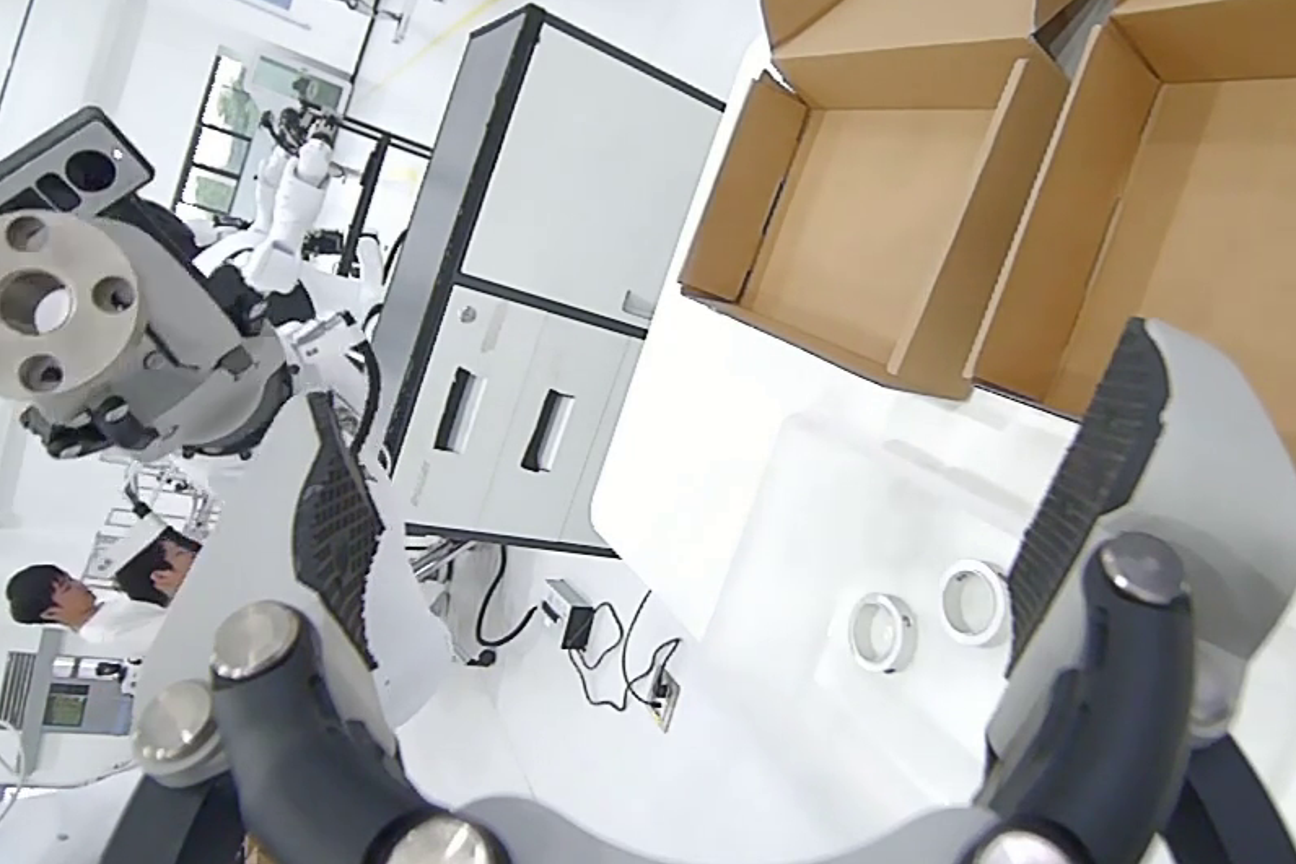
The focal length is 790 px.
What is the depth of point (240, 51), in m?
5.47
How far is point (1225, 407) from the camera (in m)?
0.08
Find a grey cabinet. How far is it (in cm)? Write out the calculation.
Pixel: (536, 305)
Endpoints: (470, 535), (594, 39)
Span in pixels = sqrt((594 - 470)^2 + (535 - 39)^2) = 511 px
True span ≈ 70.4 cm
Distance from the camera = focal length * true span / span in pixels = 790 * 70.4 / 511 = 108.8 cm
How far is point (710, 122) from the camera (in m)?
1.15
